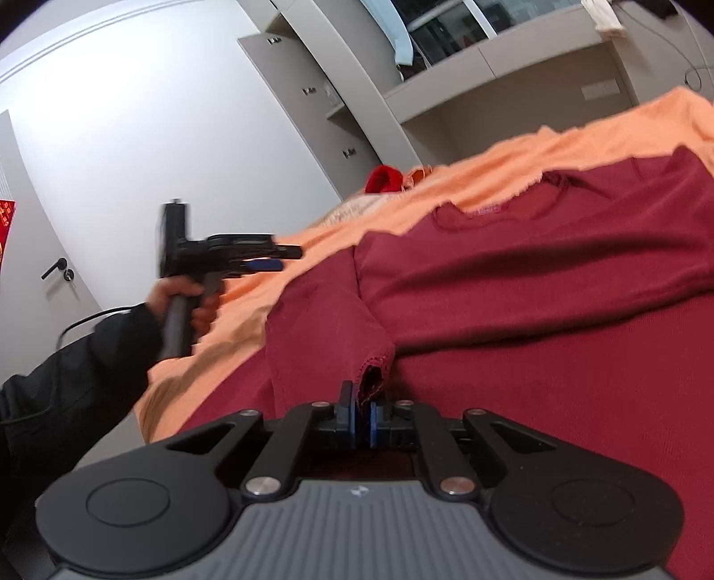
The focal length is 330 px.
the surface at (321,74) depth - 207.9cm
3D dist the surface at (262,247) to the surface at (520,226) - 30.3cm
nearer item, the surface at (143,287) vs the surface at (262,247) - the surface at (262,247)
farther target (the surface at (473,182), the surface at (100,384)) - the surface at (473,182)
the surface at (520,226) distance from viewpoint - 30.5cm
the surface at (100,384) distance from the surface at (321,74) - 262.7cm
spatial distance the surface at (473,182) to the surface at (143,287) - 161.4cm
